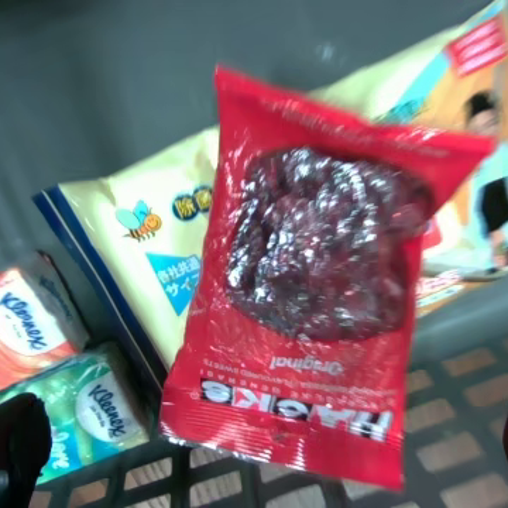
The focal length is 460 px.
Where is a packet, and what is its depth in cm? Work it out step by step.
Position in the image: (284, 390)
Edges: (262, 459), (352, 116)
Span in pixels = sqrt((352 - 262)**2 + (459 - 116)**2) = 355 px
Real span ~ 15.1 cm
Depth = focal length * real span / span in pixels = 460 * 15.1 / 355 = 19.6 cm
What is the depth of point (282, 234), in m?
0.181
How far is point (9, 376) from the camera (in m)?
0.213
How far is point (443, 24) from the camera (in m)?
0.218
